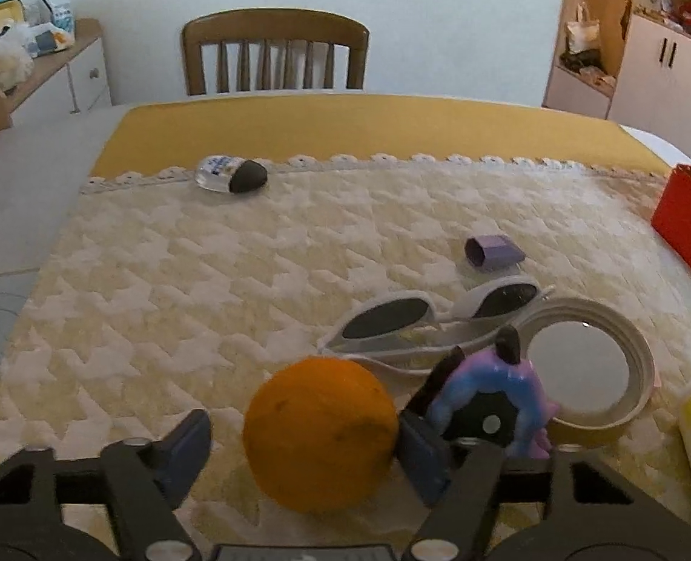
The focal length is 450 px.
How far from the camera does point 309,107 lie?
45.2 cm

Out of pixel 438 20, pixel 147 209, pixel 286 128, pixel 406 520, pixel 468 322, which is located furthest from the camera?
pixel 438 20

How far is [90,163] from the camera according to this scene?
1.151 feet

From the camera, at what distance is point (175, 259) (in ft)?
0.837

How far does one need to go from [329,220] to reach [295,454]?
7.52 inches

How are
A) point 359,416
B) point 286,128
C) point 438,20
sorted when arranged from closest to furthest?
point 359,416 → point 286,128 → point 438,20

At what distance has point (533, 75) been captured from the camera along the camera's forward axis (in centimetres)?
123.5

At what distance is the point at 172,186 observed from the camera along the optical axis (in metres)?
0.319

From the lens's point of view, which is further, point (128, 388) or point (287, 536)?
point (128, 388)

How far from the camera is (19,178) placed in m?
0.336

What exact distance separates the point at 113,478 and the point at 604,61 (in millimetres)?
3378

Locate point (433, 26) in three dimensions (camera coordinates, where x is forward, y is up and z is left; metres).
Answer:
(1.080, 0.692, -0.253)

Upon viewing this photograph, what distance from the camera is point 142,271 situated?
24.5 centimetres

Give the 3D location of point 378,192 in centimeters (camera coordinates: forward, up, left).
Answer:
(32.8, 6.5, -2.4)

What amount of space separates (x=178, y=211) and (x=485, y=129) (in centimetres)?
32.9

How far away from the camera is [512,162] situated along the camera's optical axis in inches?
15.57

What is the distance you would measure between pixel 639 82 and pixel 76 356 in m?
2.755

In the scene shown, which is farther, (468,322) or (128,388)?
(468,322)

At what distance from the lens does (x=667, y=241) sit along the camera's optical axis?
33.2cm

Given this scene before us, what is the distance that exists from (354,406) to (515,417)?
55mm

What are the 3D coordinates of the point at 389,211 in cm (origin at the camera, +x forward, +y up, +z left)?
(31.1, 4.8, -3.1)

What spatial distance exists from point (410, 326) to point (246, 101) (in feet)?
1.189
